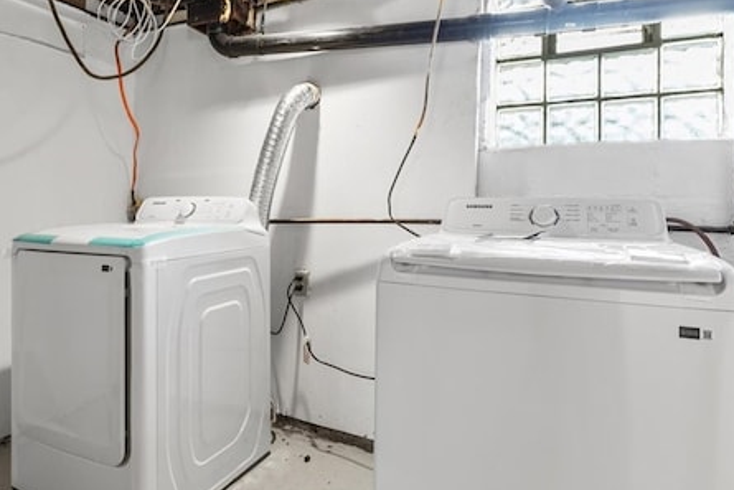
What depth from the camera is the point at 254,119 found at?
7.38 feet

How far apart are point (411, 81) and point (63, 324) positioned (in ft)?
5.40

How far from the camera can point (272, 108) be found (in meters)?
2.21

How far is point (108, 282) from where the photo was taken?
1.35 m

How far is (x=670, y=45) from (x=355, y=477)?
2.08m

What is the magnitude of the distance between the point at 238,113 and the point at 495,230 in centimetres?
152

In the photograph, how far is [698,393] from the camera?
885mm

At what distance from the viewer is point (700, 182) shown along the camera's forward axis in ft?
5.36

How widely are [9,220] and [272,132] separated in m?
1.29

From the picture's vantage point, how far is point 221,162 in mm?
2339

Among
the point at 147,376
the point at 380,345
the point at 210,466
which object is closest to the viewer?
the point at 380,345

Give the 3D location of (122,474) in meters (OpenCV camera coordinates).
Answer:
(-0.77, 0.72, 1.39)

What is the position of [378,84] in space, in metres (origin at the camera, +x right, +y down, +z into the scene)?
(0.05, -0.74, 1.99)

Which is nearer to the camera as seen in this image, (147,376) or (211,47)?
(147,376)

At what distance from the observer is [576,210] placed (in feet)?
4.60

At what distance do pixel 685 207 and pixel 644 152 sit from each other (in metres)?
0.23

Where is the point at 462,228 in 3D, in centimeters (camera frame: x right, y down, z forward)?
(31, -6, 150)

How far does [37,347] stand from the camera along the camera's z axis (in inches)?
58.3

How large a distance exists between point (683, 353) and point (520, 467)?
39 centimetres

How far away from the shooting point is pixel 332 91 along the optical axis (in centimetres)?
207

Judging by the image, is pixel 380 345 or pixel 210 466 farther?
pixel 210 466

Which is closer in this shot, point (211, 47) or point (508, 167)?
point (508, 167)

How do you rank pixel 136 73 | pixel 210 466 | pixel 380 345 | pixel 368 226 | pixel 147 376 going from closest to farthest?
1. pixel 380 345
2. pixel 147 376
3. pixel 210 466
4. pixel 368 226
5. pixel 136 73
